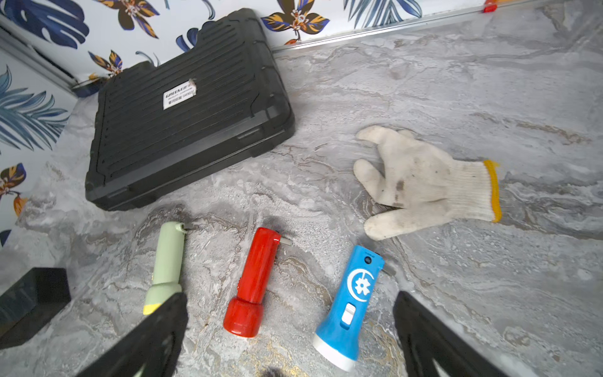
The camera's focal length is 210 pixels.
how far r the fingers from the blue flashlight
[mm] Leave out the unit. 171
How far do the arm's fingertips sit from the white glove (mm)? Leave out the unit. 248
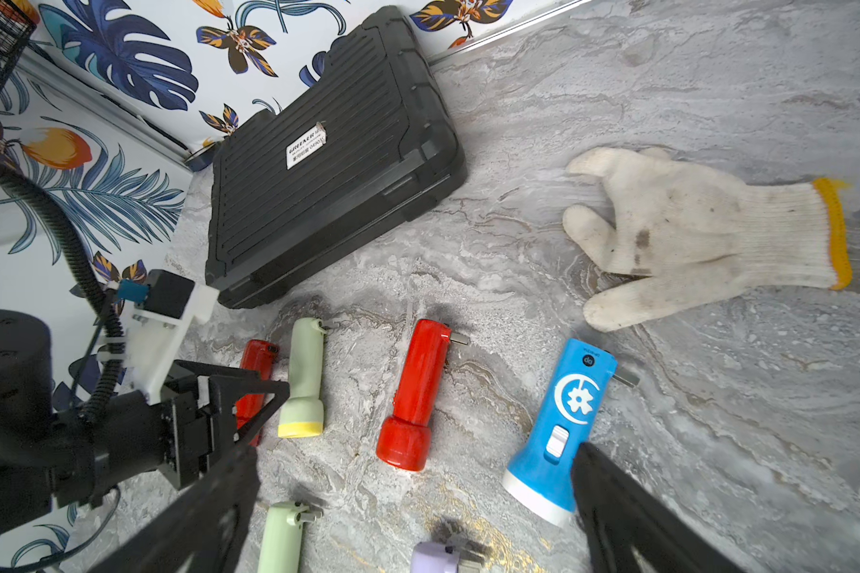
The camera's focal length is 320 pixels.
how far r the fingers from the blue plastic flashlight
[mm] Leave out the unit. 178
